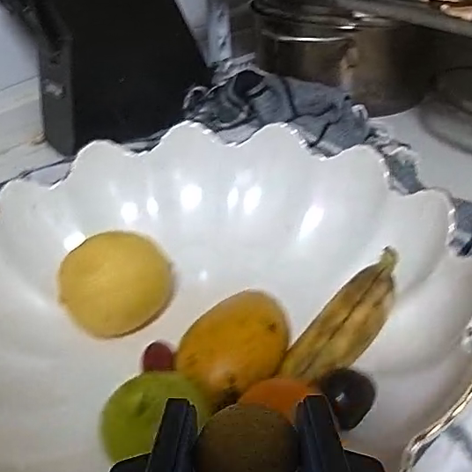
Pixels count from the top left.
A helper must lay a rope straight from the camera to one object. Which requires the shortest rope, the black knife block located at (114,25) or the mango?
the mango
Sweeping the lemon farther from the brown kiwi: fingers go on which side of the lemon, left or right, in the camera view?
right
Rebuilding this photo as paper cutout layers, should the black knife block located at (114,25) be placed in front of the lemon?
no
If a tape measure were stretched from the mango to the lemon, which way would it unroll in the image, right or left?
left
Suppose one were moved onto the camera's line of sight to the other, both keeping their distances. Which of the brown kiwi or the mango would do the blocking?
the brown kiwi
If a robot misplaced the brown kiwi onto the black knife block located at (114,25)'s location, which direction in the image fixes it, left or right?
right
